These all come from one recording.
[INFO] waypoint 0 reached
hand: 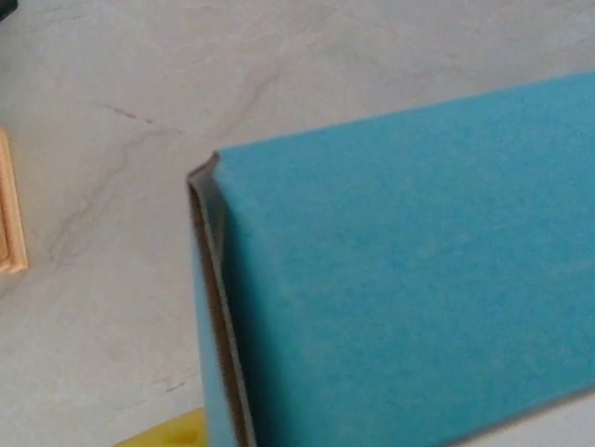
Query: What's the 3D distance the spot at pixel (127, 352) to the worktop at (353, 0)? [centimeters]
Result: 18.0 centimeters.
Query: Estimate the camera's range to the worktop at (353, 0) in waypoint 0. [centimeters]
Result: 25.4 centimeters.
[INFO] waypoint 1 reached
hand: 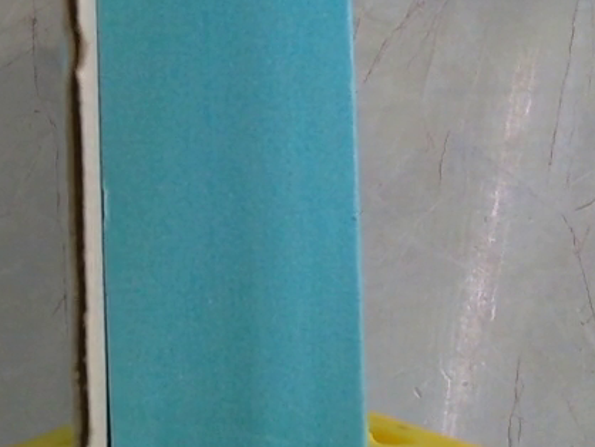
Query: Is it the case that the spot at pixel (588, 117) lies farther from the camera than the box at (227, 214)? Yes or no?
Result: Yes.
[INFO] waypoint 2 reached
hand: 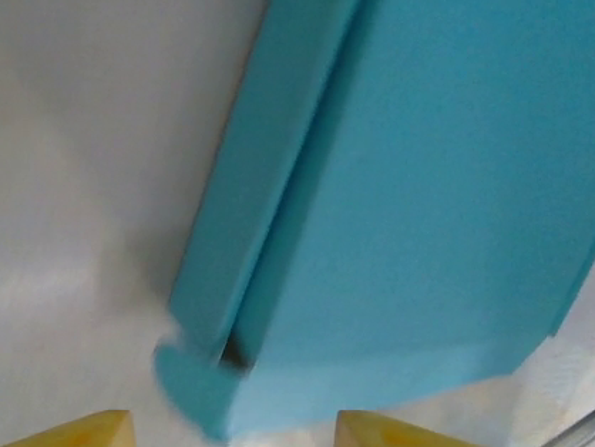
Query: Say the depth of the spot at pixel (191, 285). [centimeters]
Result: 15.6 centimeters.
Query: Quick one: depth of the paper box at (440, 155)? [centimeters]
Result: 16.1 centimeters.
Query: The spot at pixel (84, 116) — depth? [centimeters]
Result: 12.5 centimeters.
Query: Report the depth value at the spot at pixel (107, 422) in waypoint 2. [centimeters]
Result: 8.1 centimeters.
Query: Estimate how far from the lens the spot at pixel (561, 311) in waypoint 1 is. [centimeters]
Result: 20.7 centimeters.
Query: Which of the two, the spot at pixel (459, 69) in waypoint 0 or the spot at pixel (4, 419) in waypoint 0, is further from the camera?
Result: The spot at pixel (459, 69) in waypoint 0.
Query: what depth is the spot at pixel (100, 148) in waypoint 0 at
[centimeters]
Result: 22.9 centimeters.
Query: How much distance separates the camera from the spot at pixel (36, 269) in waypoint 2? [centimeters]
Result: 13.3 centimeters.
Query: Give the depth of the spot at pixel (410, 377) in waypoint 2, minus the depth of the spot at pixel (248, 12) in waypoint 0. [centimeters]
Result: -4.2 centimeters.
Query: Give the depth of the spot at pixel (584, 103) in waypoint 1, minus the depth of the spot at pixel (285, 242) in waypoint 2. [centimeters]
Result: 7.0 centimeters.
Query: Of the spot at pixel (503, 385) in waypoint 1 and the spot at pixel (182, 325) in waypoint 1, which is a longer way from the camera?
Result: The spot at pixel (503, 385) in waypoint 1.
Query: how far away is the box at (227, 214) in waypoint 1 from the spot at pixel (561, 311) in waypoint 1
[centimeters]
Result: 18.2 centimeters.
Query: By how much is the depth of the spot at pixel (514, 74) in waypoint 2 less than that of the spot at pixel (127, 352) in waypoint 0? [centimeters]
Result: 4.2 centimeters.
